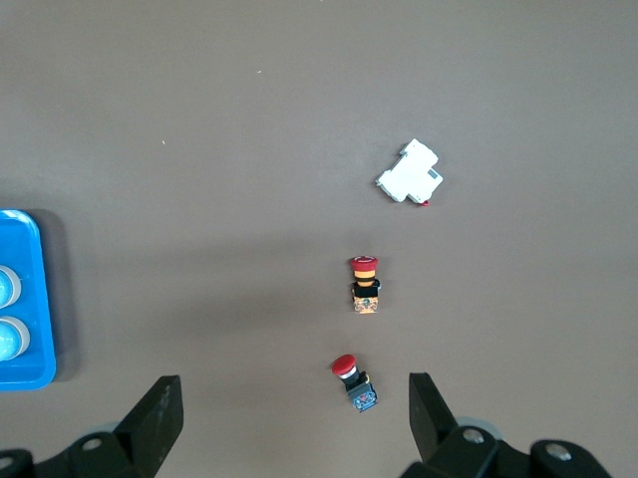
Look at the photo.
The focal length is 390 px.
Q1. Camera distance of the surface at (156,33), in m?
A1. 0.524

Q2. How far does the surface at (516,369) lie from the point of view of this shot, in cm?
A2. 58.1

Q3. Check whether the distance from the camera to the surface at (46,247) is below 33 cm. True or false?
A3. false

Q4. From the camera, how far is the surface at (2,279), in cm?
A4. 53.8

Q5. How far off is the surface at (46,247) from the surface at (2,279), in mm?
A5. 67

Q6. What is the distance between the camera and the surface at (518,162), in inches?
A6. 21.3

